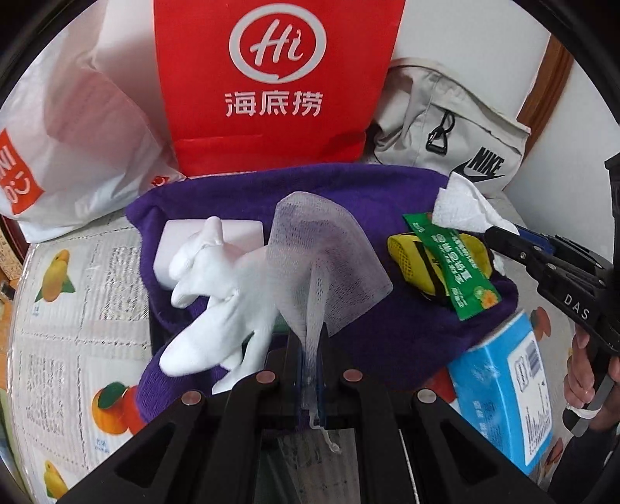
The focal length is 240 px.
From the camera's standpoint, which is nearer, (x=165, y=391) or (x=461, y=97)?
(x=165, y=391)

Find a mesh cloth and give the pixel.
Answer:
[322, 256]

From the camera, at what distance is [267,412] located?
0.06 metres

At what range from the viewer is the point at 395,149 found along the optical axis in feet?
0.92

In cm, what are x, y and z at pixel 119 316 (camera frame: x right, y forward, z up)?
(-16.2, 15.7, -4.1)

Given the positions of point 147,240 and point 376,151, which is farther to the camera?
point 376,151

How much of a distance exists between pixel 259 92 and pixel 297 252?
0.18m

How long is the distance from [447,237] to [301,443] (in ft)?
0.74

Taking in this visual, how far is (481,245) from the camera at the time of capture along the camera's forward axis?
201 mm

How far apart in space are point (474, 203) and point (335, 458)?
8.70 inches

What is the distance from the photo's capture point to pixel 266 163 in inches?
10.06

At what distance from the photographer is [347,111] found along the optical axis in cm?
21.1

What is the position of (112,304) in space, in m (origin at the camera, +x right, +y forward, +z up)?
(-0.173, 0.160, -0.032)

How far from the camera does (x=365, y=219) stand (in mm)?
241

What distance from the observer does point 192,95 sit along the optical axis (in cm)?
16.5

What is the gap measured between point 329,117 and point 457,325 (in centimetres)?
24.0

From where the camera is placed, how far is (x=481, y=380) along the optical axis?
13.1cm

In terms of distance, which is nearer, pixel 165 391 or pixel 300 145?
pixel 165 391
